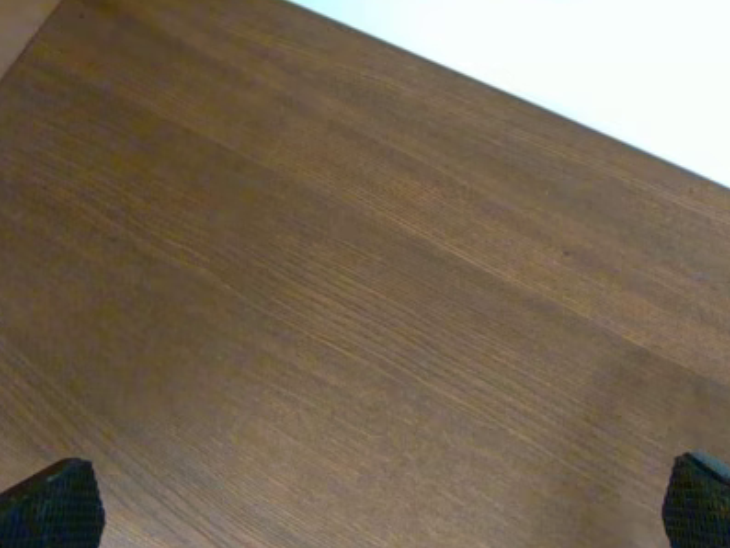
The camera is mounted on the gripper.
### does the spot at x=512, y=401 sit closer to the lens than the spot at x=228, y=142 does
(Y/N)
Y

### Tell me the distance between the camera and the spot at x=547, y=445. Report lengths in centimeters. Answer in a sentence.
It's about 41.9 cm away.

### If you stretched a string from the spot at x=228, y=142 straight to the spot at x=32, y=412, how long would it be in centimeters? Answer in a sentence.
They're about 25.7 cm apart.

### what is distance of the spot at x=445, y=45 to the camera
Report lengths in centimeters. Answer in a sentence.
It's roughly 49.1 cm from the lens.

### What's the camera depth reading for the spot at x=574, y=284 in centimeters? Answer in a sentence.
It's roughly 45.0 cm from the lens.

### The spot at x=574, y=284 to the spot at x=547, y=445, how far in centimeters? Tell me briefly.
roughly 12.3 cm

